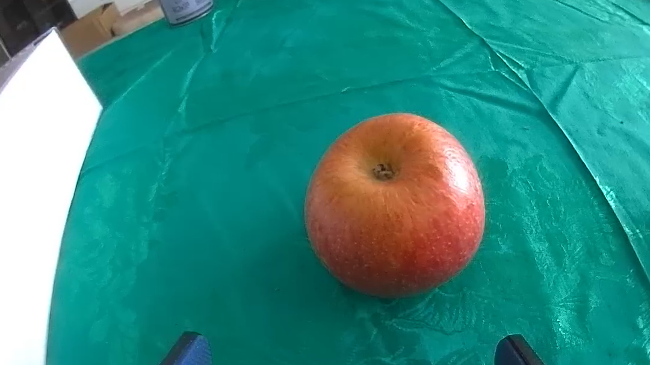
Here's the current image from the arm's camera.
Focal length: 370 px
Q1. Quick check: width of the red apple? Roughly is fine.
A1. 6 cm

